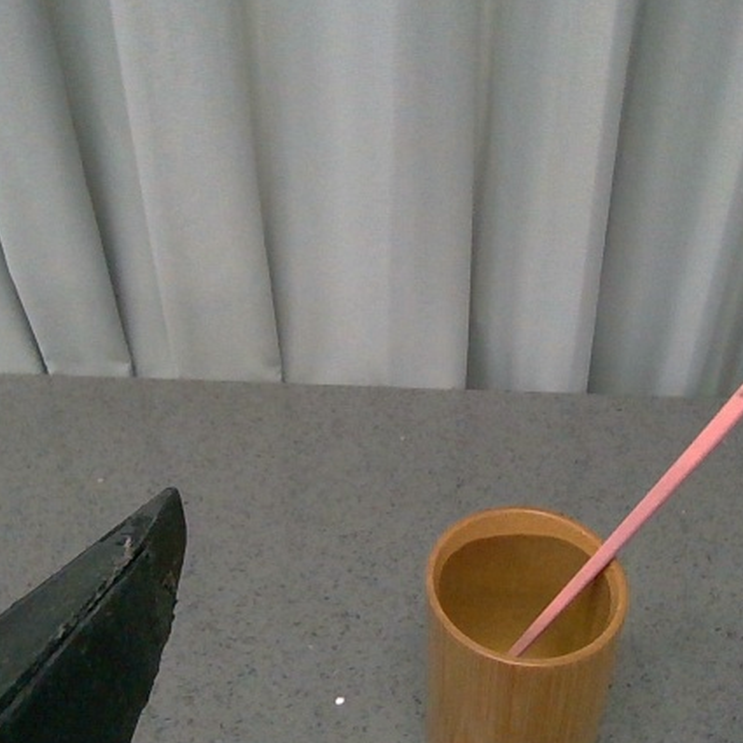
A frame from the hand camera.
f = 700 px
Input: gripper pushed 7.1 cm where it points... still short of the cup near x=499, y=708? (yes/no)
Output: Yes.
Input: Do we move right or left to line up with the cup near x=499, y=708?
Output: right
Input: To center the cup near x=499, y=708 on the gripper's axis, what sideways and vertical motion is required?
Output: Right 3.0 cm and down 19.0 cm.
